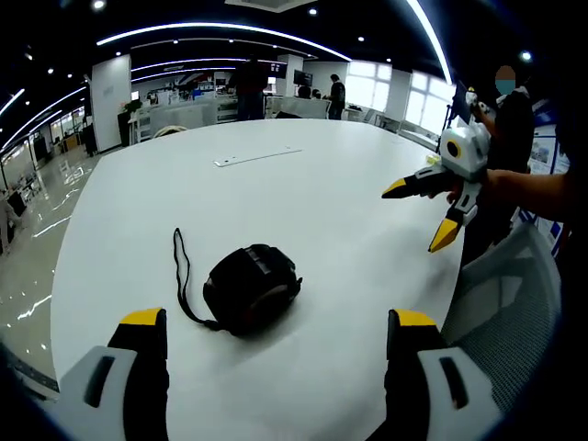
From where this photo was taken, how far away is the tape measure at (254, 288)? Somewhere near 14.5 cm.
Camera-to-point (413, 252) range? Maybe 28.9 cm.
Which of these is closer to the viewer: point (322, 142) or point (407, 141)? Point (322, 142).
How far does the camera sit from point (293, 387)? 13.3 cm.
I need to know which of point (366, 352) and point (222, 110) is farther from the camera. I think point (222, 110).
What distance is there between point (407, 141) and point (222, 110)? Close to 274.0 cm.
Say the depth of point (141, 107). That's 201.7 cm.
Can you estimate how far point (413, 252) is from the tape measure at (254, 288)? About 29.3 cm, straight-line.
